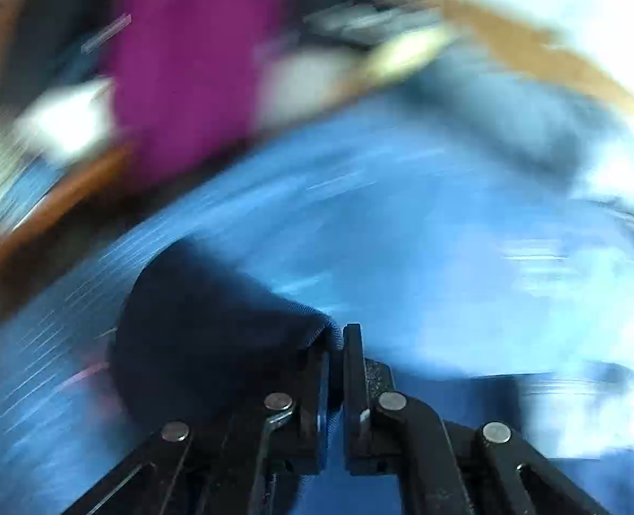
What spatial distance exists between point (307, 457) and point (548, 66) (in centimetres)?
166.9

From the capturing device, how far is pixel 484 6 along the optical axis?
1.008 meters

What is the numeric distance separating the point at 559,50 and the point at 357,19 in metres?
0.934

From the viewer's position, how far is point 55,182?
0.460 meters

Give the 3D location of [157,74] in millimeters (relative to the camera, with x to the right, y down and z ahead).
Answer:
(-323, -367, 537)

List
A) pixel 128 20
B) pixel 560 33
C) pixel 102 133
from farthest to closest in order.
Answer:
pixel 560 33 → pixel 102 133 → pixel 128 20

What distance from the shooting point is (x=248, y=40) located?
2.335 ft

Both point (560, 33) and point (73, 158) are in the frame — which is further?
point (560, 33)

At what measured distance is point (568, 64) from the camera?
97.4cm

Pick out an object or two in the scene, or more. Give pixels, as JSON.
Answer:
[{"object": "navy garment", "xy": [200, 323]}]

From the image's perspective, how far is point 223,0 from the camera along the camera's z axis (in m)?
0.564

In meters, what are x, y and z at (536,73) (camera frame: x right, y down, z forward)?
(0.959, -0.834, 1.070)

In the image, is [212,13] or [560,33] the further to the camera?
[560,33]

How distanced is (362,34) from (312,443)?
1.156 metres

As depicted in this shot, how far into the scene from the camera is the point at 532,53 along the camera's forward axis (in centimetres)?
102.9

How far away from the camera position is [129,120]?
53.5 centimetres

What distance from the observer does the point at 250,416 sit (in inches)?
2.95

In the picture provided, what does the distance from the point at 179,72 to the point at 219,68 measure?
132 millimetres
